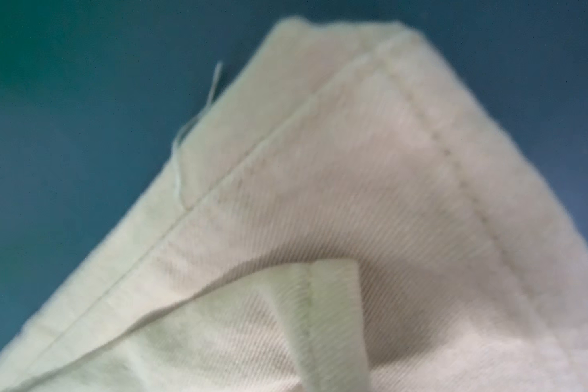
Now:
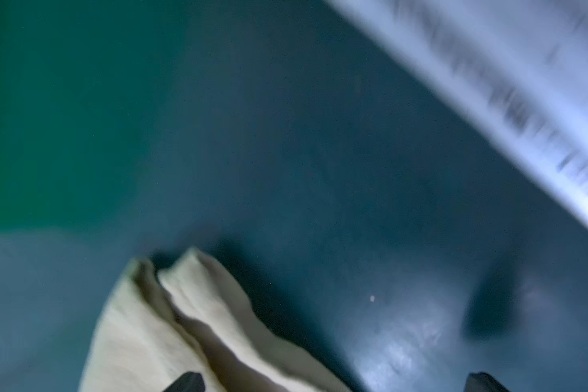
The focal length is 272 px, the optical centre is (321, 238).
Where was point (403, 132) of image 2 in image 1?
out of view
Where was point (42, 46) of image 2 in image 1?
out of view
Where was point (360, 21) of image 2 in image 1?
out of view
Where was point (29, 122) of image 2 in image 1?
out of view
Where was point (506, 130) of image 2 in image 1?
out of view
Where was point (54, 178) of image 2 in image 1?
out of view
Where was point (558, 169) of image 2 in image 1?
out of view
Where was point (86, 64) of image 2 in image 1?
out of view
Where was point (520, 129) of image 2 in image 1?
out of view
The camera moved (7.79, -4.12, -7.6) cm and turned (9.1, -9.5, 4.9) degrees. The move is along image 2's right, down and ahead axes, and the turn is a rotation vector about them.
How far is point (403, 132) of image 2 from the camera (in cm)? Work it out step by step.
Match in image 1: out of view, so can't triangulate
Estimated depth ~ 10.3 cm
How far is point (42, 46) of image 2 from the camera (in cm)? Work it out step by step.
Match in image 1: out of view, so can't triangulate
Estimated depth ~ 14.6 cm
